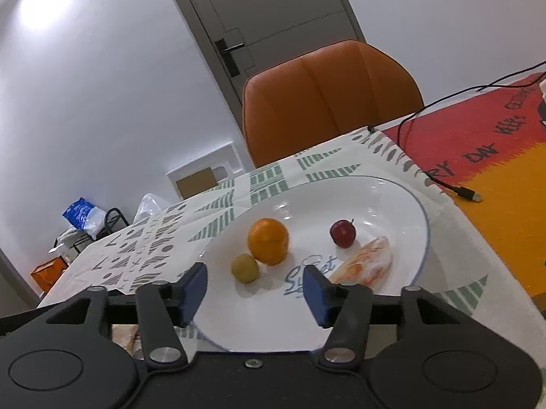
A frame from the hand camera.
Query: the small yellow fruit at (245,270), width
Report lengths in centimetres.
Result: Best guess: 2.4cm.
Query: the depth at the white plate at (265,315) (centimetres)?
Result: The camera is 22.7cm from the white plate at (265,315).
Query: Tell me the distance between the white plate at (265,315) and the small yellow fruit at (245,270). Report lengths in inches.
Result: 2.0in or so.
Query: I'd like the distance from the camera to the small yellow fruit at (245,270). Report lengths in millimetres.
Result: Around 264mm.
